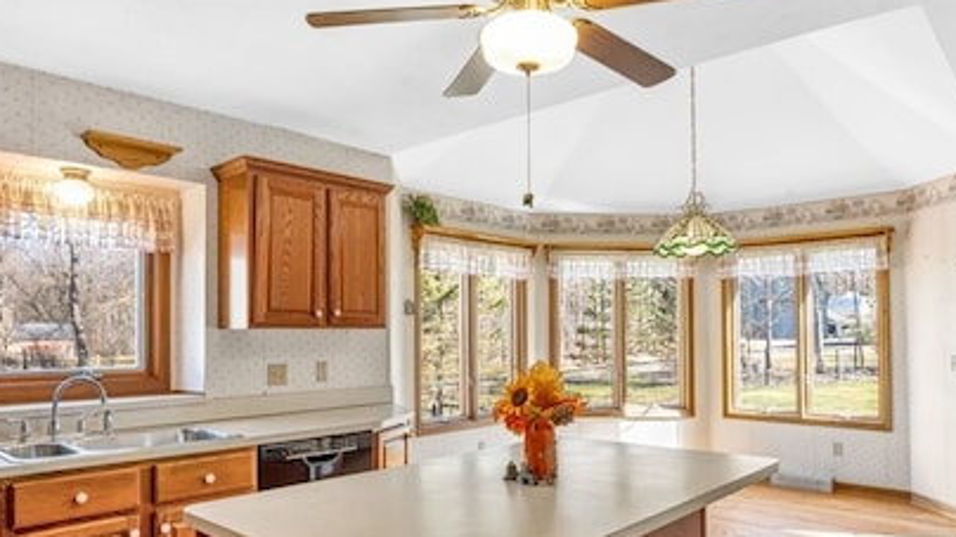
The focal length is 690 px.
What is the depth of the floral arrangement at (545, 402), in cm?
205.7
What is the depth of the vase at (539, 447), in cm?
211.7
